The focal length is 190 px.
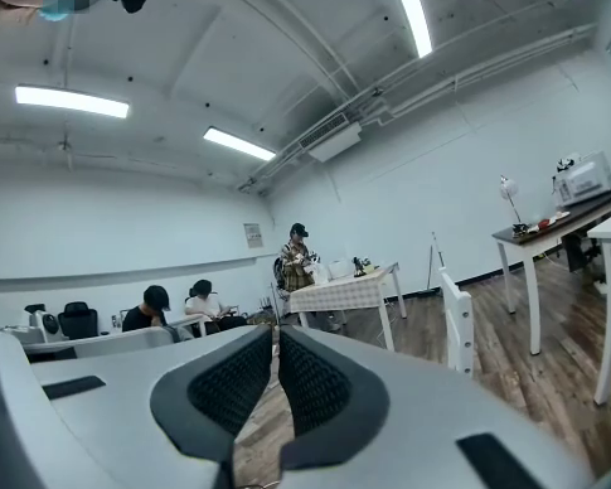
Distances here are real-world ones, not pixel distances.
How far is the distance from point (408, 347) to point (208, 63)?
148.25 inches

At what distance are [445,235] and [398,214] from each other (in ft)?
2.668

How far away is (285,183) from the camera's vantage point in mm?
4339

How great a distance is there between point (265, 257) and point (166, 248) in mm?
2143

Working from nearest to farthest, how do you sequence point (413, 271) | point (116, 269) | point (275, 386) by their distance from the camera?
point (275, 386) < point (116, 269) < point (413, 271)

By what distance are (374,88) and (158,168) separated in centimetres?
353.4

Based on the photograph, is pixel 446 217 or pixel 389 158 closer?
pixel 446 217

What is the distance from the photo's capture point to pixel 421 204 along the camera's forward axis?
9.400 ft

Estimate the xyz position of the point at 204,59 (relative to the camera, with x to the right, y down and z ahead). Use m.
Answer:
(-1.104, -2.163, 1.416)

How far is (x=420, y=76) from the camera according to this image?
7.621 feet

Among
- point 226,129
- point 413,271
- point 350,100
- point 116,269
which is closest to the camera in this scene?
point 116,269

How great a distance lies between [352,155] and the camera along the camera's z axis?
3421 mm

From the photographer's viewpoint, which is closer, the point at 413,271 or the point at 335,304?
the point at 335,304

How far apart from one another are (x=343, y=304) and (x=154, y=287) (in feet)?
5.609

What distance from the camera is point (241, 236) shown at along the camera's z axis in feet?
12.261

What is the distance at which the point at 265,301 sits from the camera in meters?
3.854

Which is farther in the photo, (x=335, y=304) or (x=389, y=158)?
(x=389, y=158)

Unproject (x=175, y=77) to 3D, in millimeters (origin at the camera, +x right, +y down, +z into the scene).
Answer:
(-1497, -2012, 1436)

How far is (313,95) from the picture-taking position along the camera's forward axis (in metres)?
2.542

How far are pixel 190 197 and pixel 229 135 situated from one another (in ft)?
5.029

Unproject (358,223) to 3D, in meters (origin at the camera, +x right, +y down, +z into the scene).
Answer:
(0.986, -0.375, 3.485)

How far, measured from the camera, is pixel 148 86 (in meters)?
1.330

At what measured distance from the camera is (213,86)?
5.887ft
